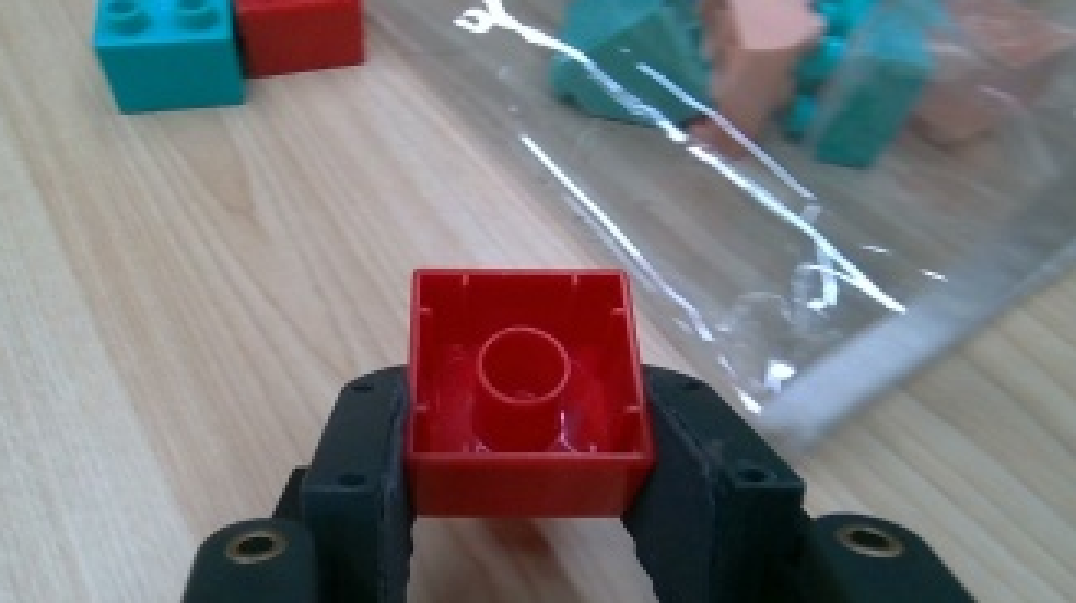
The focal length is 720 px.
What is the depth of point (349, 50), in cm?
19.2
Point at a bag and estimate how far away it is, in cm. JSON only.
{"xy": [815, 227], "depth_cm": 17.1}
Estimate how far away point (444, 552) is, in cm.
12.3
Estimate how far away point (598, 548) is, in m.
0.125
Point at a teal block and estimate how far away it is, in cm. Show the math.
Location: (165, 40)
Edge pixels: (97, 49), (234, 39)
Size in pixels = √((234 - 97)² + (49 - 39)²) = 137 px
Physical size ≈ 3.2 cm
Distance = focal length × physical size / size in pixels = 720 × 3.2 / 137 = 16.8 cm
